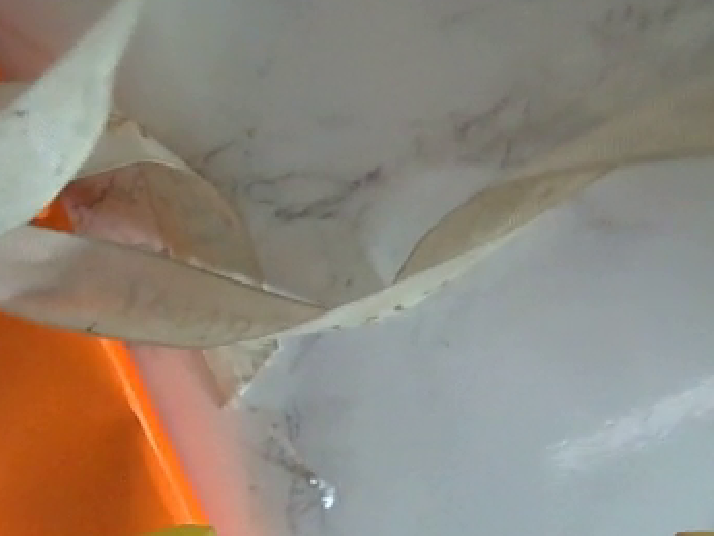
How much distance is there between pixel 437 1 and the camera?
150mm

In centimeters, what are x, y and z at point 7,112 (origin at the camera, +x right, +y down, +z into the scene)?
(-6.5, -2.9, 15.8)

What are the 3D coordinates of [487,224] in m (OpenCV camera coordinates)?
(0.027, -0.009, 0.164)

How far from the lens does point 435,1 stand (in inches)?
5.91

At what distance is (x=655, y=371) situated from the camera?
0.16 meters

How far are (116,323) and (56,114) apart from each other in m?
0.05

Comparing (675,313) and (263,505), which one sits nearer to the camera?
(675,313)

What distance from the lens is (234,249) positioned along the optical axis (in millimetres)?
196

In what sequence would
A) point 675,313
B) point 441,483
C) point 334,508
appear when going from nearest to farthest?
point 675,313
point 441,483
point 334,508

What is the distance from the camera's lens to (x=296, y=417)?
0.691 feet

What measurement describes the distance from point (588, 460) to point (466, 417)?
0.03 metres

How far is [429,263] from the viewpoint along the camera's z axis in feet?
0.57

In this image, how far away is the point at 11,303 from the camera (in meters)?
0.20

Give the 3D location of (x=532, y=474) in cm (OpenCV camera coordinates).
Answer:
(4.1, 4.8, 18.6)

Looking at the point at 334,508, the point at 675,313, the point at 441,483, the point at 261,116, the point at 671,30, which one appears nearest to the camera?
the point at 671,30

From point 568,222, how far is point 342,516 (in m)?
0.11

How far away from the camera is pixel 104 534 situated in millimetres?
232

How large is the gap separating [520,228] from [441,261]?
0.02 m

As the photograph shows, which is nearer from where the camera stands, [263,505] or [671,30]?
[671,30]

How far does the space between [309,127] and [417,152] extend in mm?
24

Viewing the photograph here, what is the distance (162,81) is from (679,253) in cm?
11.6

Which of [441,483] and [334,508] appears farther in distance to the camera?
[334,508]

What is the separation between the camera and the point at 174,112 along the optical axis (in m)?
0.19
